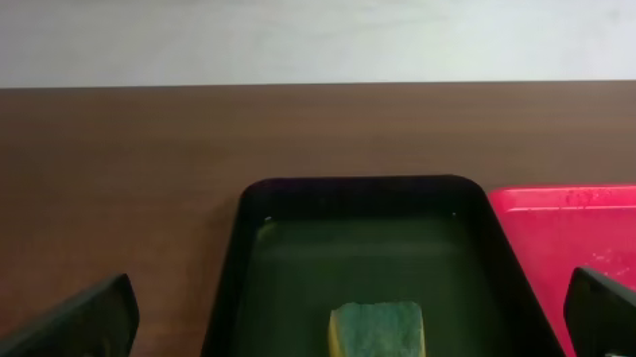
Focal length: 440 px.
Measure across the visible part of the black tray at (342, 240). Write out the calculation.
True size ≈ 19.1 cm
Opposite edges: (221, 278), (524, 278)
Apparent size = 524 - 221 = 303 px
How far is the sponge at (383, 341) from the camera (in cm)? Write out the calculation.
True size ≈ 5.3 cm
Opposite edges: (329, 341), (423, 341)
Apparent size = 423 - 329 = 94 px
Depth = focal length * true size / apparent size = 440 * 5.3 / 94 = 24.8 cm
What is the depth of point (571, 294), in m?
0.094
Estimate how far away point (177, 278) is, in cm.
31.6
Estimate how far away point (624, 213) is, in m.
0.382
